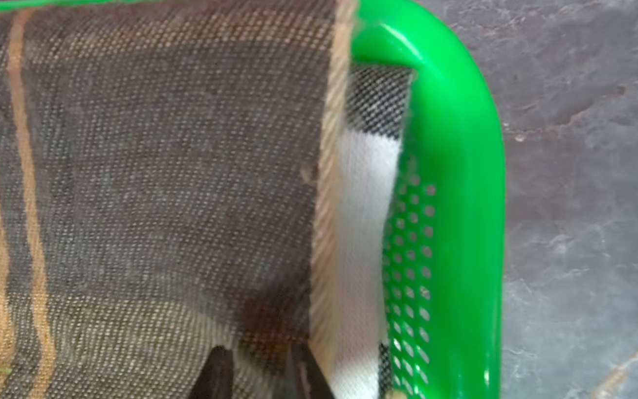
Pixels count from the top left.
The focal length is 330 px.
(1) Estimate the real-world distance between the table @ column 604, row 43 and the basket @ column 462, row 144. In centimetres, please.
Solution: 16.3
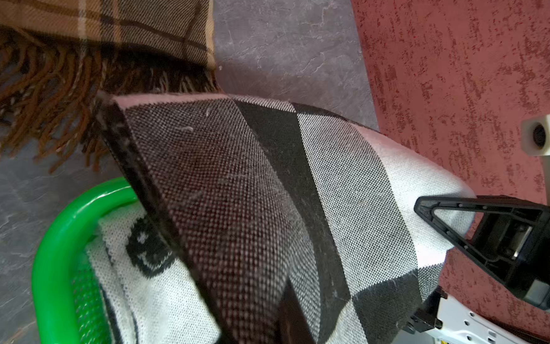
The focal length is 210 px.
(2) Estimate the real-world distance between the spot at column 378, row 209 and the spot at column 34, row 115. In centimetres, please.
Solution: 37.2
